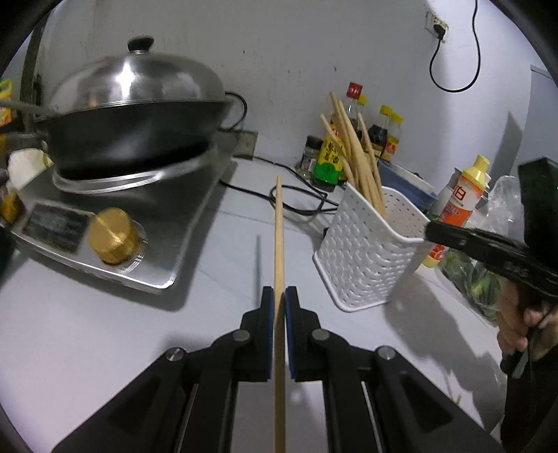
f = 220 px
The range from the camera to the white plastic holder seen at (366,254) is 0.19 metres.
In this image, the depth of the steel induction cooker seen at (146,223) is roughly 0.16 metres.
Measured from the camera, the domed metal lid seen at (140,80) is 0.14 metres away.
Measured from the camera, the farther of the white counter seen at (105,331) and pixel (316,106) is pixel (316,106).
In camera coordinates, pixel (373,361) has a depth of 0.07 metres.
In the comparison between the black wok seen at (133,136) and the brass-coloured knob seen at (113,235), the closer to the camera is the brass-coloured knob.
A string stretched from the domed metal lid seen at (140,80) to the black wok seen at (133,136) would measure 0.07 metres.
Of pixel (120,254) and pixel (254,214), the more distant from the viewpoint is pixel (254,214).
